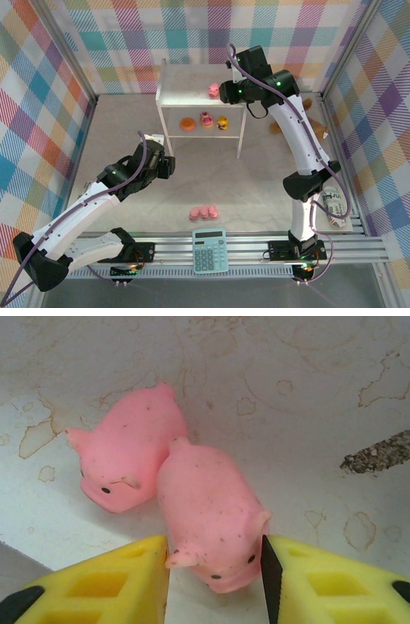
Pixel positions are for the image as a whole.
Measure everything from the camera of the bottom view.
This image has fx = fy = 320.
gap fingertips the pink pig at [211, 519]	1 centimetre.
